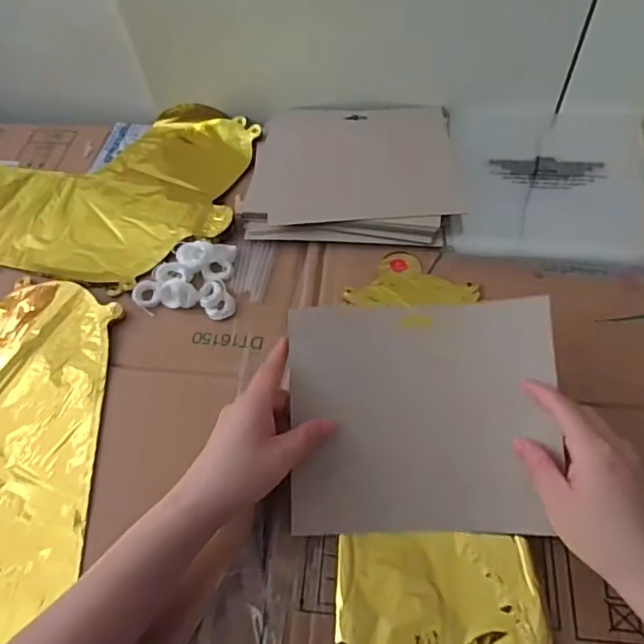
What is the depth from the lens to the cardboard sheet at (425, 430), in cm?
41.1
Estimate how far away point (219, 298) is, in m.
0.50
